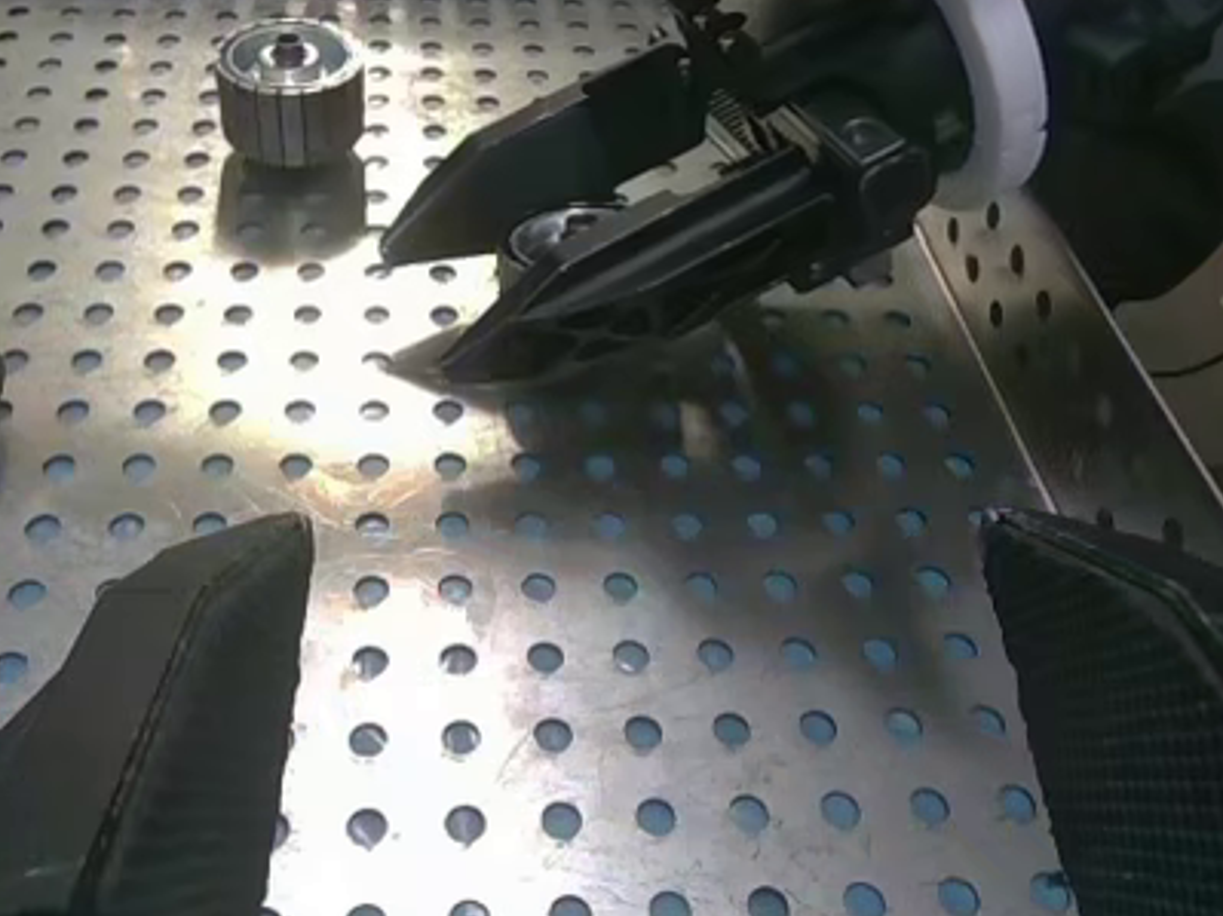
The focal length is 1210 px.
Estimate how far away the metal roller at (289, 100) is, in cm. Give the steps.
Real size: about 3.6 cm
Edge pixels: (289, 19), (289, 166)
Size in pixels = 166 - 19 = 147 px
Distance from the camera = focal length * real size / size in pixels = 1210 * 3.6 / 147 = 29.6 cm
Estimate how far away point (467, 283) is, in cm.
27.5
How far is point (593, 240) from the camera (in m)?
0.234
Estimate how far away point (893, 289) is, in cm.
28.4
